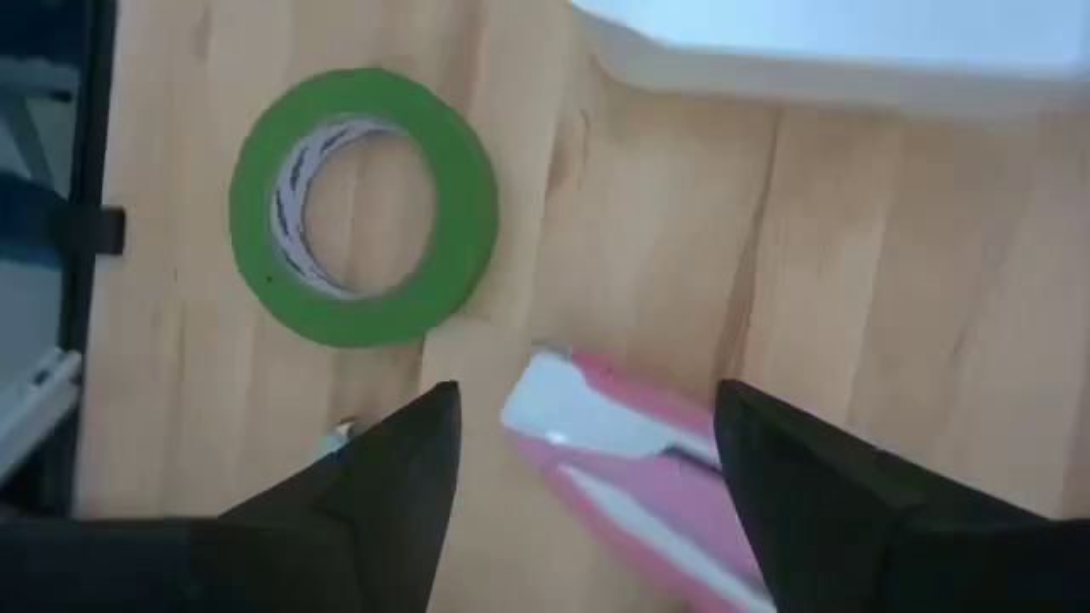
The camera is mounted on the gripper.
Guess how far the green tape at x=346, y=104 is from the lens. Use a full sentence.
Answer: Looking through the camera, the green tape at x=346, y=104 is about 23.5 cm away.
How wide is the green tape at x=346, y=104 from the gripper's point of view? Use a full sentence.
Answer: Width-wise, the green tape at x=346, y=104 comes in at 12.0 cm.
